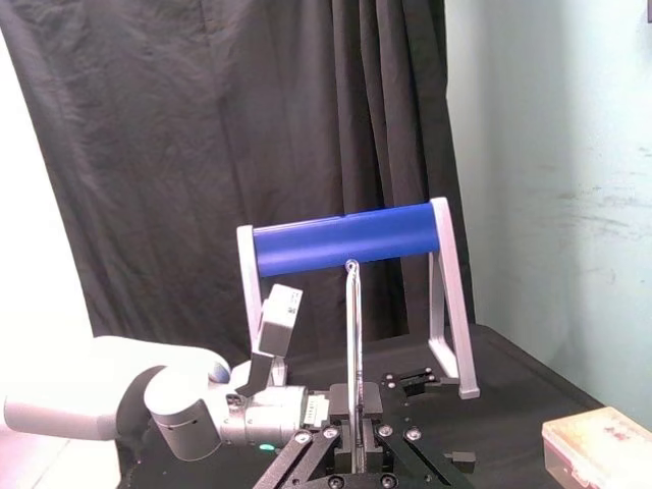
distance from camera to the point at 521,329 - 117.2 centimetres
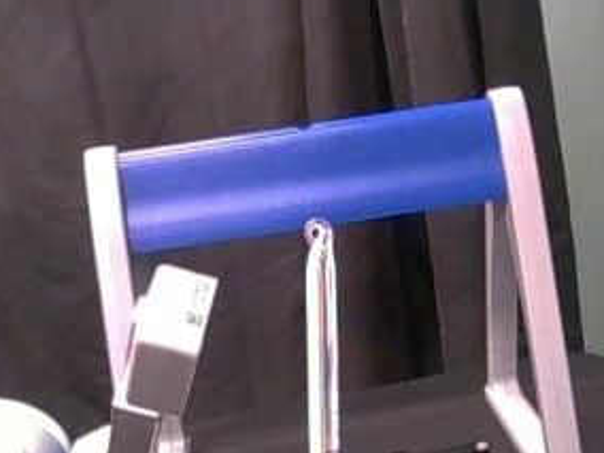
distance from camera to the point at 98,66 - 125.0 centimetres
